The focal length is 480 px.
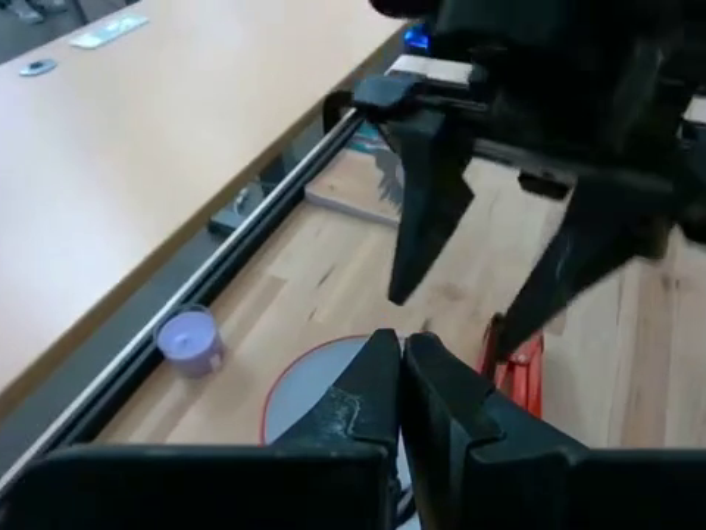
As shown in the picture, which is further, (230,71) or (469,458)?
(230,71)

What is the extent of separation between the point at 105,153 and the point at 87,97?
22.9 cm

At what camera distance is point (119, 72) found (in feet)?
3.095

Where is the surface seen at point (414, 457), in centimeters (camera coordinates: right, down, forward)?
(1.1, 3.5, 8.5)

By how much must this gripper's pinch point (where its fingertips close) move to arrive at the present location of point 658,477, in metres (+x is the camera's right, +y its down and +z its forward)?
(0.011, -0.005, -0.075)

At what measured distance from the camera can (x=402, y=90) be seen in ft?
0.716

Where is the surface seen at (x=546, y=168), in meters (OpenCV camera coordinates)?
(0.079, -0.039, 0.194)

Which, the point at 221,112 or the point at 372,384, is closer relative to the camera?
the point at 372,384

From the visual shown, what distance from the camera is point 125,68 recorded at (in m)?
0.959

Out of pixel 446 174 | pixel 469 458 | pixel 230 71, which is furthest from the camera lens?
pixel 230 71

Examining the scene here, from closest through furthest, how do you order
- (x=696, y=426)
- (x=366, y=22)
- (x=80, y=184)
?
(x=696, y=426)
(x=80, y=184)
(x=366, y=22)

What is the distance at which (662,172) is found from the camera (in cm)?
15.4

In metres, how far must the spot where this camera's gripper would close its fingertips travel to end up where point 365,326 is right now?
0.337

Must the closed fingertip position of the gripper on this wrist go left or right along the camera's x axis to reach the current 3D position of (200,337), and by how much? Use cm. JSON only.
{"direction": "left", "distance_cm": 14.1}

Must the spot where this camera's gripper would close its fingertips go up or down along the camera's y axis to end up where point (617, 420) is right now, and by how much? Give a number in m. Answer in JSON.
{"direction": "down", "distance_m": 0.101}

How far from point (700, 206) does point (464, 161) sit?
104mm

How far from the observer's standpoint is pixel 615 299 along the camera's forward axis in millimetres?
446

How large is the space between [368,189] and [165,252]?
25.9 cm

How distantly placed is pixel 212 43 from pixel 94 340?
0.765 m

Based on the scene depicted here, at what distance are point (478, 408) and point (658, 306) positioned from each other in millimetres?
455

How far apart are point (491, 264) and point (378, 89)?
303mm

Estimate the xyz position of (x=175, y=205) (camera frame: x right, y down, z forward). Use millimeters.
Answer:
(-233, -78, 629)

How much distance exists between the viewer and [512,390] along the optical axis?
35.2 centimetres

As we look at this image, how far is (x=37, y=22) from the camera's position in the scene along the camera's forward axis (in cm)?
301.1

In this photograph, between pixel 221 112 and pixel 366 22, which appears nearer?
pixel 221 112

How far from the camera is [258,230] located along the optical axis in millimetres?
524

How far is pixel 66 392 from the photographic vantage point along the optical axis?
43.3cm
